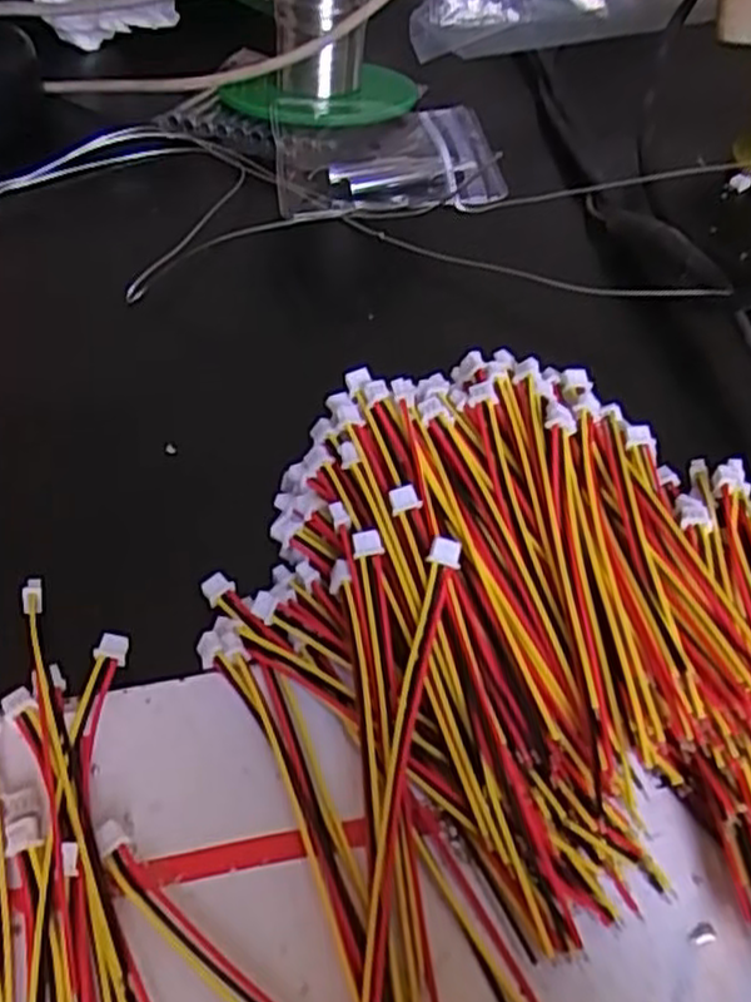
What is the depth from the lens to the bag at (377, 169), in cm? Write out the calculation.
Opposite edges: (276, 185), (497, 157)
Actual size parallel to the image plane ≈ 6.9 cm
Size in pixels = √((497 - 276)² + (185 - 157)²) = 223 px
Focal length ≈ 880 px
Depth = focal length · actual size / size in pixels = 880 · 6.9 / 223 = 27.2 cm
